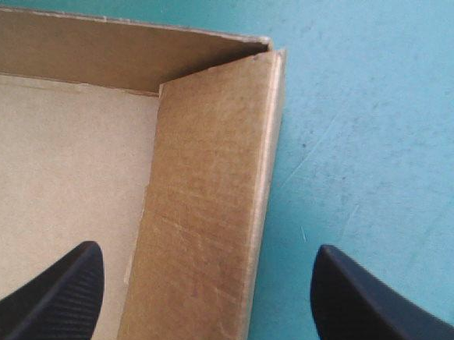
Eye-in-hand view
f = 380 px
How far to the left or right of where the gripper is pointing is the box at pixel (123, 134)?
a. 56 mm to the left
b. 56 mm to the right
a
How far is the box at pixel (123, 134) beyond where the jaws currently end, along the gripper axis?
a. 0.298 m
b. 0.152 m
b
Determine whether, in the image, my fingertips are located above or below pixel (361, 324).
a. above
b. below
a
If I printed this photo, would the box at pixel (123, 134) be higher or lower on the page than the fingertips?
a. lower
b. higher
b
